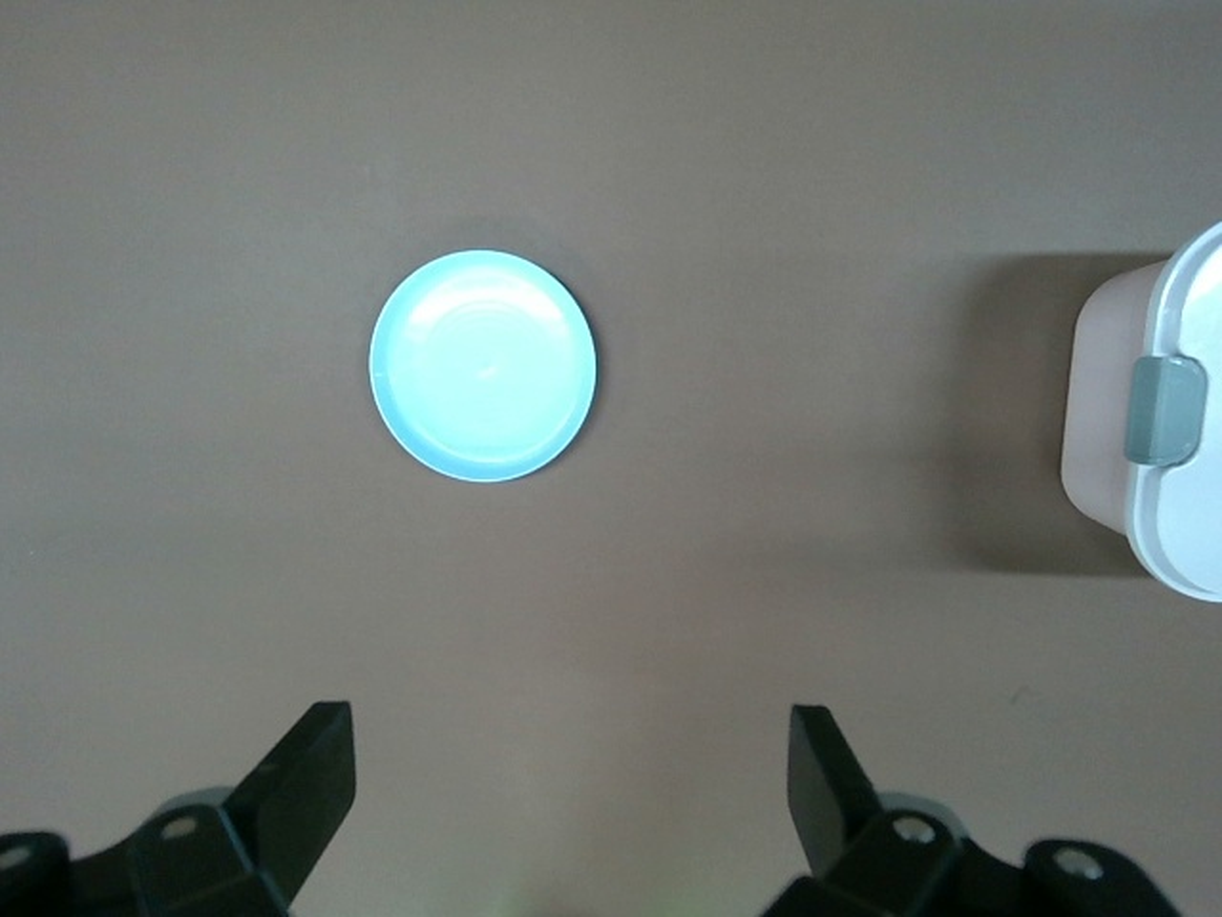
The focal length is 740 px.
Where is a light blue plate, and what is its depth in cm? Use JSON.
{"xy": [482, 352], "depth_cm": 60.4}
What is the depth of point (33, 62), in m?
0.596
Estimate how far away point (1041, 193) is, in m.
0.567
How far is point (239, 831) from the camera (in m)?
0.110
